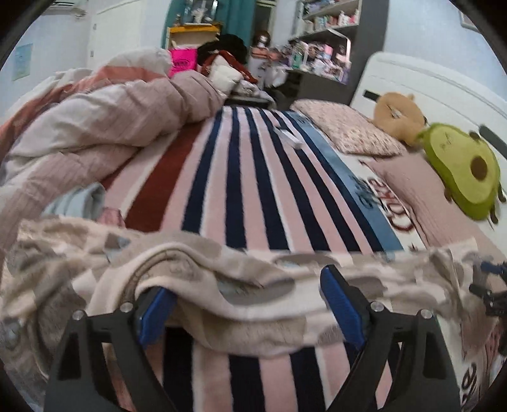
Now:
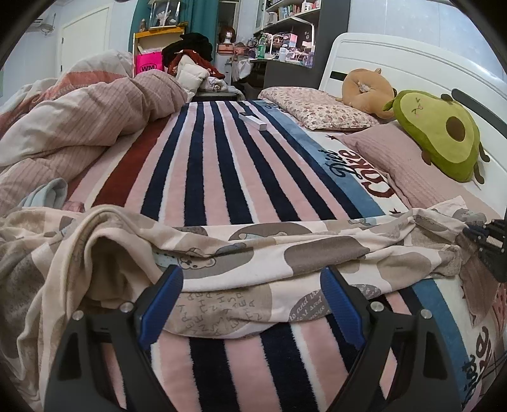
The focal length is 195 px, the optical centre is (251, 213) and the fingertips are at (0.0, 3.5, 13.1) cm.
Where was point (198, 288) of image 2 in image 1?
[250, 316]
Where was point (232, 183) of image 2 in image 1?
[270, 207]
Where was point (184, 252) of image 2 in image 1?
[245, 281]
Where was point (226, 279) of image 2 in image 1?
[273, 309]
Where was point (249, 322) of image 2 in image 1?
[284, 345]
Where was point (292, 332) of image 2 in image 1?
[315, 353]
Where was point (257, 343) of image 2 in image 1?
[287, 362]
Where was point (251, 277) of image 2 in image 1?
[293, 308]
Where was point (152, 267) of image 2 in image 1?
[213, 295]
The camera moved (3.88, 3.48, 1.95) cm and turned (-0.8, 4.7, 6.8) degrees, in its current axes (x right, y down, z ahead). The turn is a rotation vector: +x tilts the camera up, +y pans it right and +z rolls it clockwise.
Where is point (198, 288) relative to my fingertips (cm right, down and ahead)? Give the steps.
In image 1: (250, 316)
Lens distortion: too large to triangulate
Estimated depth ≈ 15.6 cm
Right of the camera ≈ -4.6 cm
Down from the camera ≈ 6.5 cm
Offset = (right, down, depth) − fingertips = (-4.6, 6.5, 15.6) − (0.0, 3.5, 13.1) = (-4.6, 3.0, 2.5) cm
If I closed now, would that point be between the fingertips? no
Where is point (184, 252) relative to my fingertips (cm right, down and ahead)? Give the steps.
In image 1: (245, 281)
Lens distortion: too large to triangulate
Estimated depth ≈ 17.3 cm
Right of the camera ≈ -6.3 cm
Down from the camera ≈ 3.6 cm
Offset = (right, down, depth) − fingertips = (-6.3, 3.6, 17.3) − (0.0, 3.5, 13.1) = (-6.3, 0.1, 4.2) cm
If I closed now, would that point be between the fingertips? no
